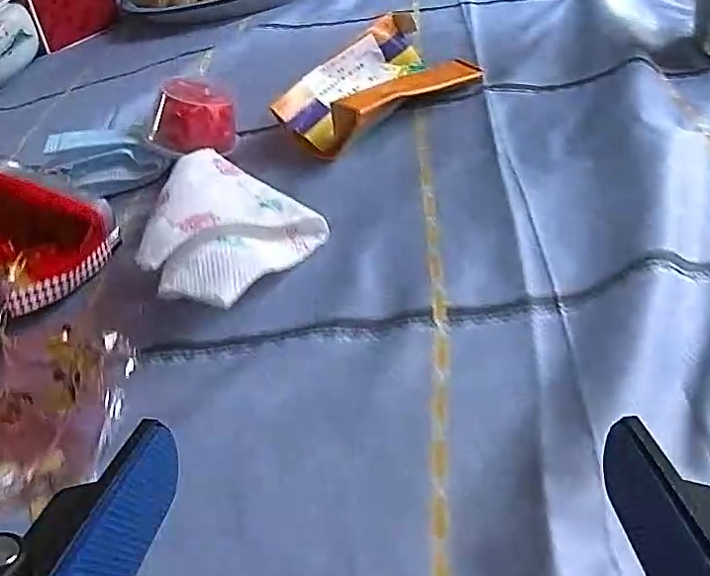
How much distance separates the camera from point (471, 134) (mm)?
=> 302 millimeters
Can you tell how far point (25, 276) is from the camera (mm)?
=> 248 millimeters
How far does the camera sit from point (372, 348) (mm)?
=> 214 millimeters
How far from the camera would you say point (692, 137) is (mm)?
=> 266 millimeters
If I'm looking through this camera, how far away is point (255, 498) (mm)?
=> 179 millimeters
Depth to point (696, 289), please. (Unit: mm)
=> 199 millimeters
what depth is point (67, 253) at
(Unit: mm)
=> 261 millimeters
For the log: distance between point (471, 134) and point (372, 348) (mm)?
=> 143 millimeters
